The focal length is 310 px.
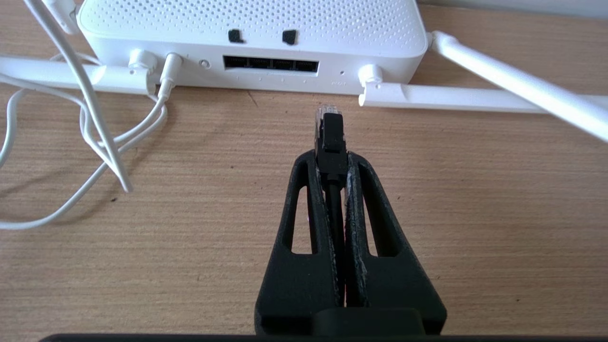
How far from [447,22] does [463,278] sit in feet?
0.673

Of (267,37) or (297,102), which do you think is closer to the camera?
(267,37)

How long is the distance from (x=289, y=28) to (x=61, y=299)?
0.170m

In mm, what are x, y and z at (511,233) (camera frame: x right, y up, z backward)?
(105, -31, -157)

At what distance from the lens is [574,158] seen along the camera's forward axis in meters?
0.185

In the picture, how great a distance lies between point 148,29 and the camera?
0.163 meters

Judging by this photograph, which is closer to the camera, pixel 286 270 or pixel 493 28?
pixel 286 270

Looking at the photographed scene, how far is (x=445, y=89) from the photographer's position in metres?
0.175

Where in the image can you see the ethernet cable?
(331,137)

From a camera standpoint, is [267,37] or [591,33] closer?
[267,37]

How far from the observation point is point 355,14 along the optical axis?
18.4 centimetres

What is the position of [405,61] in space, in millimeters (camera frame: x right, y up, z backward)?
(57, 64, -176)

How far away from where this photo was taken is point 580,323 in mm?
137

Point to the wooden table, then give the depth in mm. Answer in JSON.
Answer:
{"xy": [475, 213], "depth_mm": 161}

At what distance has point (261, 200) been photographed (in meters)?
0.158

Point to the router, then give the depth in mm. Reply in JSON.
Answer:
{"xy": [251, 29], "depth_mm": 170}

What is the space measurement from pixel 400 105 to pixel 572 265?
0.116 meters

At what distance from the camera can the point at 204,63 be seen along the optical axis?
17.4cm

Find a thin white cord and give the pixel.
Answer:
(163, 90)

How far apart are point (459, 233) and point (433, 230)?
0.042ft

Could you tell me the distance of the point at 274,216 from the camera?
0.505 ft
